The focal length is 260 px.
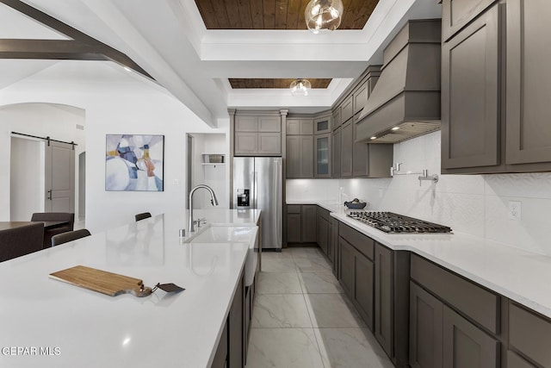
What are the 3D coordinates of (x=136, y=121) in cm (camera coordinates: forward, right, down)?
(513, -275, -124)

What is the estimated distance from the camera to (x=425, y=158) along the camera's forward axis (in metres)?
2.42

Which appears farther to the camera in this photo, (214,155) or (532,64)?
(214,155)

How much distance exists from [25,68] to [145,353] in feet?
18.6

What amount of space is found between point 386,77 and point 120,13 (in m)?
2.26

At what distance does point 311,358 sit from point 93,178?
5.12 m

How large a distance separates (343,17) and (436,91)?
1224 mm

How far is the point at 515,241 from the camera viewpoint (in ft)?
5.10

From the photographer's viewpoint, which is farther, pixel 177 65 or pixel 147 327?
pixel 177 65

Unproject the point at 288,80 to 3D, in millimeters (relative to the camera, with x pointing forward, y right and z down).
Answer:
(4188, 216, -1669)

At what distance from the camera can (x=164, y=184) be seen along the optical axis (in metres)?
5.17

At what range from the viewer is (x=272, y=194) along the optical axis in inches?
190

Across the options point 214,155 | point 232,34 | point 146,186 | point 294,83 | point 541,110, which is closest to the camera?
point 541,110

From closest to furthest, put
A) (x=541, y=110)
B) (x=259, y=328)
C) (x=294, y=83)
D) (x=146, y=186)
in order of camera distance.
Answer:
1. (x=541, y=110)
2. (x=259, y=328)
3. (x=294, y=83)
4. (x=146, y=186)

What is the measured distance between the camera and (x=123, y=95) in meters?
5.09

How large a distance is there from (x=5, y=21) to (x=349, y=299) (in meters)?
5.05

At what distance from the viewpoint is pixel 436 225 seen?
210cm

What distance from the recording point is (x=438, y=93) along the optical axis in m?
1.92

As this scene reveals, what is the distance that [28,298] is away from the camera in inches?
34.3

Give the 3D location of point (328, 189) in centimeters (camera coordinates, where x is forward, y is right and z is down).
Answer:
(541, 111, 11)

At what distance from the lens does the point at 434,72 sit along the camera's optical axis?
6.44 feet

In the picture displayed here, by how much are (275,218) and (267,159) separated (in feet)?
3.61

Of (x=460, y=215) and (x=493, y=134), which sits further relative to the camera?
(x=460, y=215)
